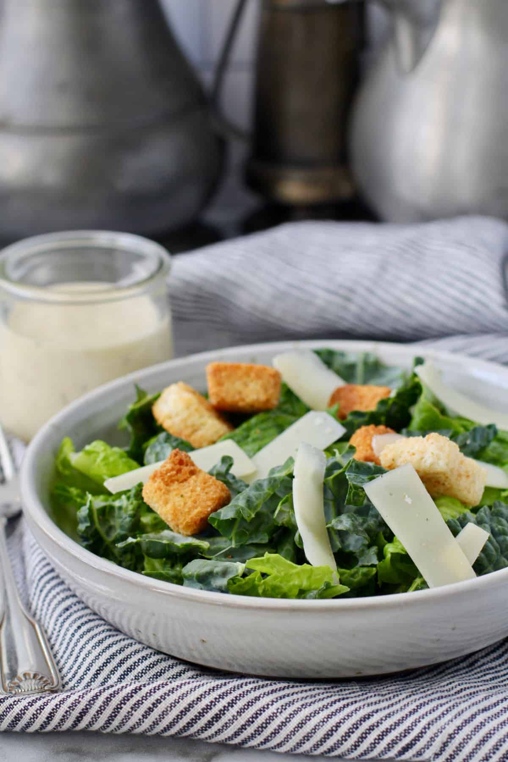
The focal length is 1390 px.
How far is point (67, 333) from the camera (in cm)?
63.5
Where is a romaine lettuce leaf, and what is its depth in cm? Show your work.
Location: (287, 579)
Edge pixels: (232, 578), (348, 588)
Apparent span = √((348 − 232)² + (588 − 578)²) = 116 px
Physical span ≈ 3.9 cm
Distance from the camera = focal length × physical span ÷ apparent span = 1390 × 3.9 ÷ 116 = 46.7 cm
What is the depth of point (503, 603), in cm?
44.8
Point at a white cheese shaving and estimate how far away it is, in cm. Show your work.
Location: (197, 457)
Edge pixels: (104, 481), (244, 454)
Apparent span = √((244 − 104)² + (481 − 454)²) = 143 px
Physical span ≈ 5.4 cm
Distance from the camera = focal length × physical span ÷ apparent span = 1390 × 5.4 ÷ 143 = 52.5 cm
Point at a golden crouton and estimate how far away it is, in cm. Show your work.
Location: (439, 466)
Edge pixels: (389, 444), (484, 487)
Apparent span = √((484 − 389)² + (487 − 444)²) = 104 px
Physical span ≈ 3.7 cm
Distance from the camera = focal length × physical span ÷ apparent span = 1390 × 3.7 ÷ 104 = 49.5 cm
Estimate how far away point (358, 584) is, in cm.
46.7
